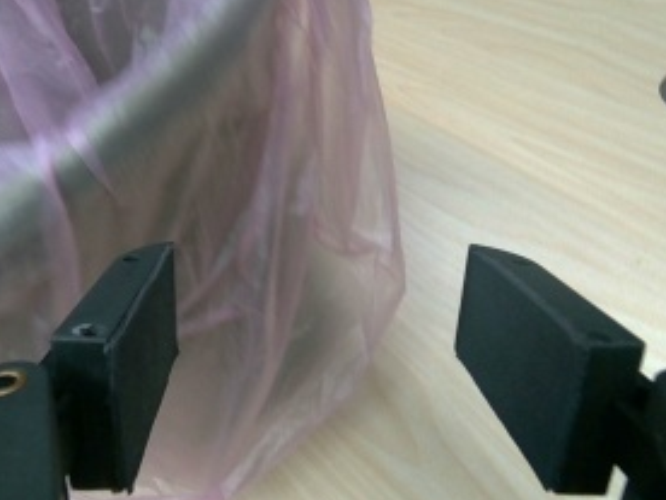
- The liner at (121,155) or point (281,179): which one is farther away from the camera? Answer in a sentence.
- From the camera's viewpoint, the farther of the liner at (121,155) and point (281,179) is point (281,179).
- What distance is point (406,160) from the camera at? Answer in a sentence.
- Point (406,160) sits 35.5 centimetres from the camera.
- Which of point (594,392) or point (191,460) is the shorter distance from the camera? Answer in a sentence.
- Between point (594,392) and point (191,460), the one closer to the camera is point (594,392).
